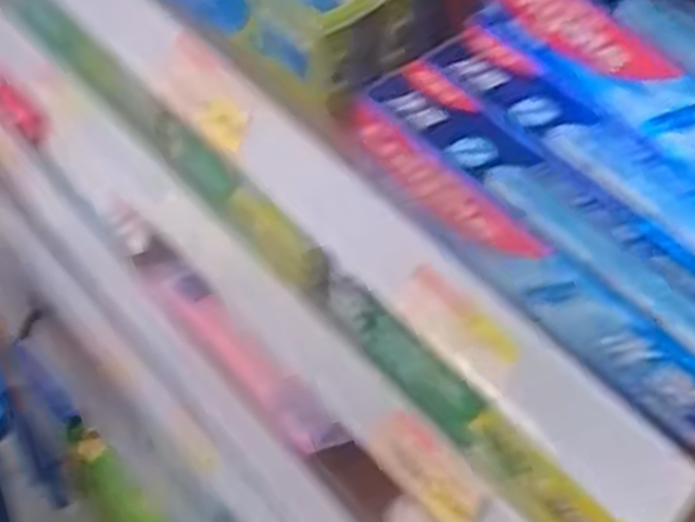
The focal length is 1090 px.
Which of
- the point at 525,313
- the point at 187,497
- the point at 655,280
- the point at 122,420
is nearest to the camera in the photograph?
the point at 655,280

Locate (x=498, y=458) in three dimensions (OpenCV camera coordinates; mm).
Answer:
(79, 102, 570)

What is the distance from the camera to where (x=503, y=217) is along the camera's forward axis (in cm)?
44.9

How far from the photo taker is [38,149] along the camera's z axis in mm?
1023

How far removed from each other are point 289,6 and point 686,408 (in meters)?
0.266

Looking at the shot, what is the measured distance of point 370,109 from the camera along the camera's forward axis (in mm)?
487

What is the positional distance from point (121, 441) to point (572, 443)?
1188 mm

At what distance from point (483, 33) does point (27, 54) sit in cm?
49.5

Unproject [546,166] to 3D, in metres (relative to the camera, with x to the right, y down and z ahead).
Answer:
(0.083, -0.039, 0.451)

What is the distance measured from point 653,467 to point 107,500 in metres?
1.297

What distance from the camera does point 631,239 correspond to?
0.429m

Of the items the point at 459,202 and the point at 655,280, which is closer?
the point at 655,280

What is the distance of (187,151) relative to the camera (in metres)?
0.707

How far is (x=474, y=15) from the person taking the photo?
1.708 feet

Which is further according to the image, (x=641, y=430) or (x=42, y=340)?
(x=42, y=340)

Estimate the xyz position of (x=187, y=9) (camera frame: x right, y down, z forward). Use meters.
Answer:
(-0.087, -0.137, 0.597)

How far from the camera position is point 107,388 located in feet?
4.952

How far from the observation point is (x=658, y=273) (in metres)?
0.417

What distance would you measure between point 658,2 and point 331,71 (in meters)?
0.159

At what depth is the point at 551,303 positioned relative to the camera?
1.456 feet

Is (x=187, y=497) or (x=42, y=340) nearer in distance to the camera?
(x=187, y=497)

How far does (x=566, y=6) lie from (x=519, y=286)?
0.125m

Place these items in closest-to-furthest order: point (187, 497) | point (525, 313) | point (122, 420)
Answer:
point (525, 313), point (187, 497), point (122, 420)
